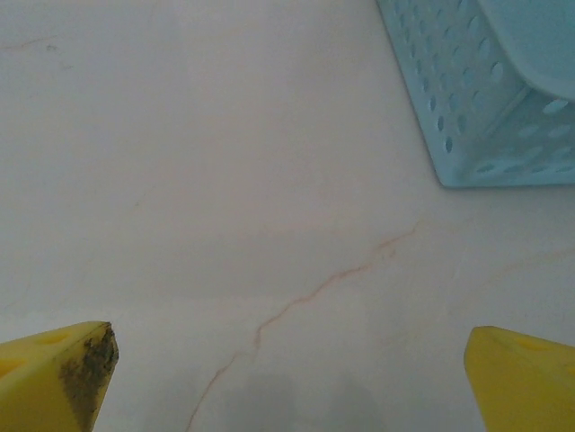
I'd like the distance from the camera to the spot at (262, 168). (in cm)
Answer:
Approximately 20 centimeters.
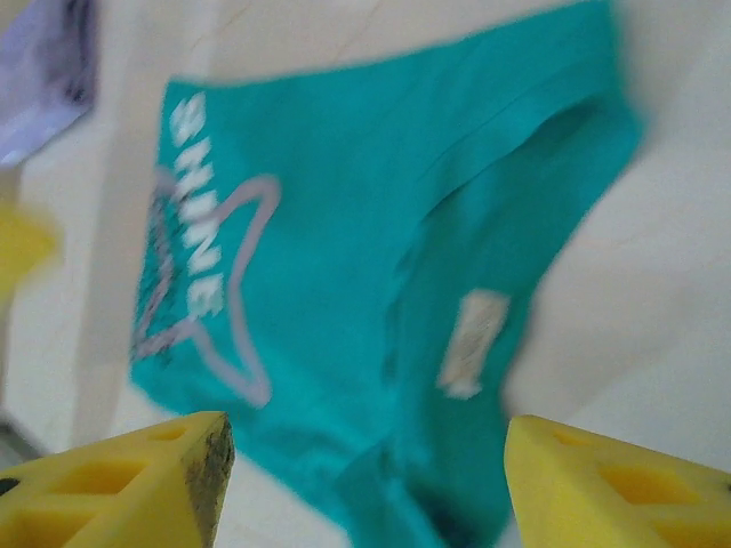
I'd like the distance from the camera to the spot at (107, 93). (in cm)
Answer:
Approximately 45 centimeters.
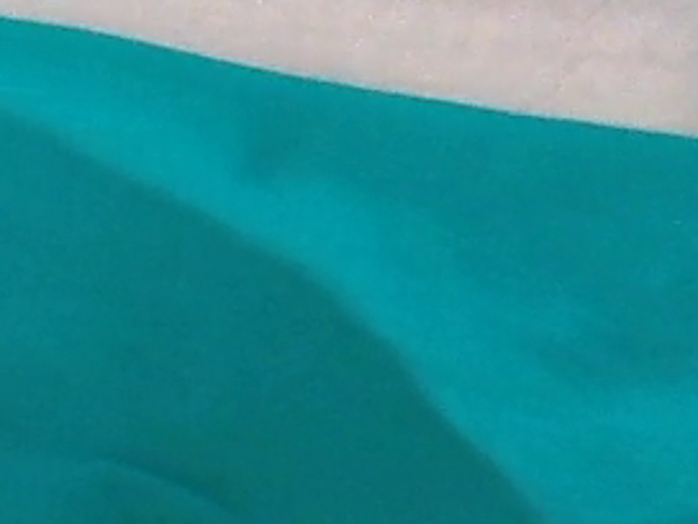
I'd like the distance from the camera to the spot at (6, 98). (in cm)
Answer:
Approximately 12 centimeters.
